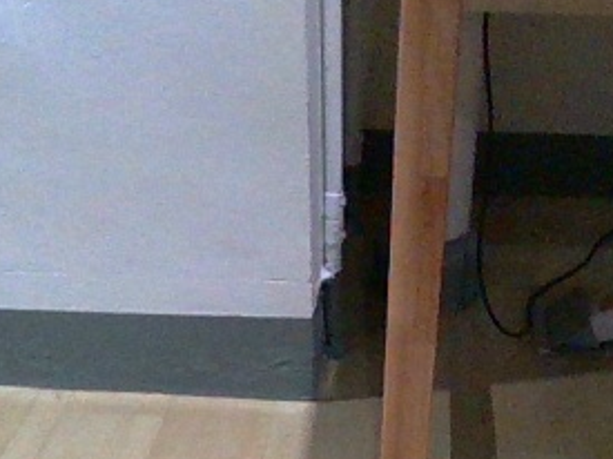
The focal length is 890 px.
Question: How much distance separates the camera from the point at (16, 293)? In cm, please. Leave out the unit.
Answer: 103.8

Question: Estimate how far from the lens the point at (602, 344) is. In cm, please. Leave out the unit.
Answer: 115.5

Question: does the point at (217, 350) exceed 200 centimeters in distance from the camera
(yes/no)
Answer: No

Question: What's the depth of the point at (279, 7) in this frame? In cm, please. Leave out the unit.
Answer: 90.7

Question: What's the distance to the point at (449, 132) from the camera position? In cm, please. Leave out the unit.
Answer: 62.2

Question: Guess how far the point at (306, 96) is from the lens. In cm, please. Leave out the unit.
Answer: 93.4

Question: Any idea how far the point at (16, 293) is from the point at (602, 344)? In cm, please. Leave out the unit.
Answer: 73.8

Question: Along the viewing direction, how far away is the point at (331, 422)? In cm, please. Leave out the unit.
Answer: 101.0

